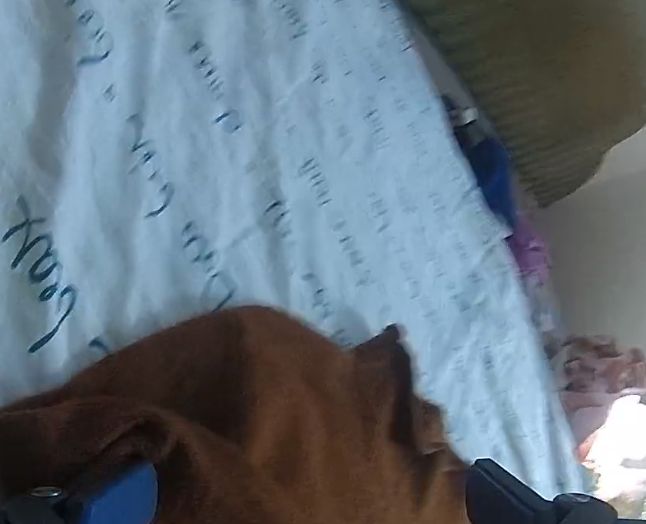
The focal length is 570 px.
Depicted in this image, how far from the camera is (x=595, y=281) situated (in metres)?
2.245

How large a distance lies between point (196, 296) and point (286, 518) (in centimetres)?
8.8

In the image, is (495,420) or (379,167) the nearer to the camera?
(379,167)

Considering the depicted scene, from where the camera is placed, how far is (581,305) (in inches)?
88.78

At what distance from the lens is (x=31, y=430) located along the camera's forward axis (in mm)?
121

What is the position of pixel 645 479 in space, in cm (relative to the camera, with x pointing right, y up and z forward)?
(64.1, -40.7, 93.9)

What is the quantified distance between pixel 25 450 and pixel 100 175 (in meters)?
0.094

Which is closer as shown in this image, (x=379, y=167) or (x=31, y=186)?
(x=31, y=186)

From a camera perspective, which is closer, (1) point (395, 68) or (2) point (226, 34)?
(2) point (226, 34)

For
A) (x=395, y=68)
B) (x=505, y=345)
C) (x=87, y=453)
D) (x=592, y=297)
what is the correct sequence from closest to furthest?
(x=87, y=453), (x=395, y=68), (x=505, y=345), (x=592, y=297)

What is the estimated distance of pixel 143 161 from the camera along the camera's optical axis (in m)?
0.199

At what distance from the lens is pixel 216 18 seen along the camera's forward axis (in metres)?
0.265

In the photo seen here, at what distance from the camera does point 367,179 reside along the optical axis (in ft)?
1.333

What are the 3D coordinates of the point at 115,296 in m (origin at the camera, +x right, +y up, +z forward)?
(-0.065, -0.010, 0.172)

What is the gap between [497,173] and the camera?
3.568 ft

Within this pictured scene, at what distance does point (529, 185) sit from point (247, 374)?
6.921 ft

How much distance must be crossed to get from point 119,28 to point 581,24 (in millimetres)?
1355

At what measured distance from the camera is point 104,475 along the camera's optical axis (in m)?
0.113

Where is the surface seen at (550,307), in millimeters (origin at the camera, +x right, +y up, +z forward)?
(704, -127, 1677)

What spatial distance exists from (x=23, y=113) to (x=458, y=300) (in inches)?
17.10

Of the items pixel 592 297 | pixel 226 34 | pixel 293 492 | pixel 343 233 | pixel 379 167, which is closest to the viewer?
pixel 293 492

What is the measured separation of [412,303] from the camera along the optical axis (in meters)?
0.421

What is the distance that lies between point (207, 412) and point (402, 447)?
16.4 cm
